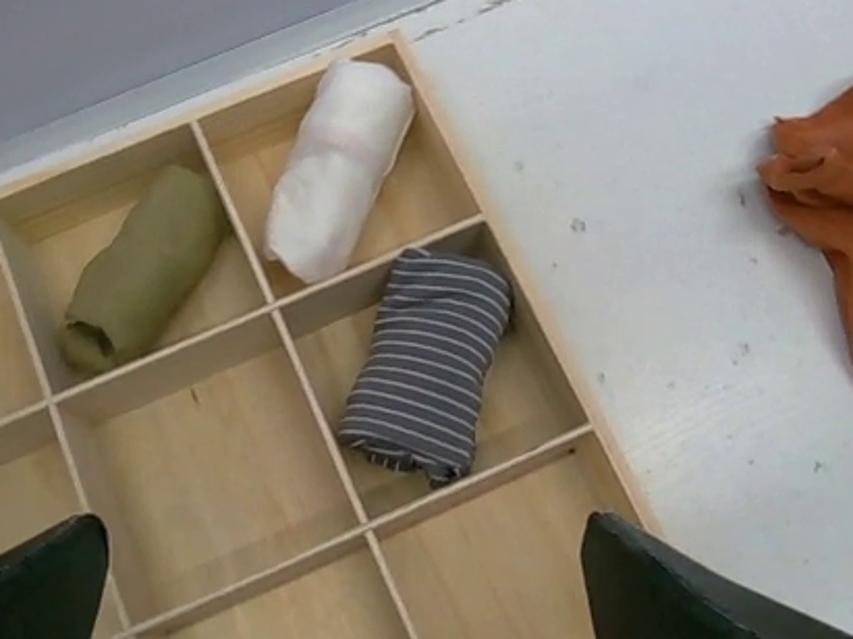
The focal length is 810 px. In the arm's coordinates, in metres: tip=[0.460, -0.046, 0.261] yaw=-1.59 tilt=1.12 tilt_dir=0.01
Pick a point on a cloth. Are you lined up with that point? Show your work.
Cloth: at (411, 407)
Where the gripper would land if it went straight down: (395, 581)
Error right in the picture ~ 0.008 m
Error up in the picture ~ 0.074 m
Picture right, in the arm's axes = (cos(yaw), sin(yaw)) = (cos(-1.59), sin(-1.59)) = (-0.019, -1.000)
Picture up, in the arm's axes = (-sin(yaw), cos(yaw)) = (1.000, -0.019)
Move = error right * picture right + error up * picture up = 0.008 * (-0.019, -1.000) + 0.074 * (1.000, -0.019) = (0.074, -0.009) m
New position = tip + move = (0.460, -0.046) + (0.074, -0.009) = (0.534, -0.055) m
Distance to move = sqrt(0.074**2 + (-0.009)**2) = 0.075 m
Lined up (within 0.02 m)? 0.075 >= 0.02, so no
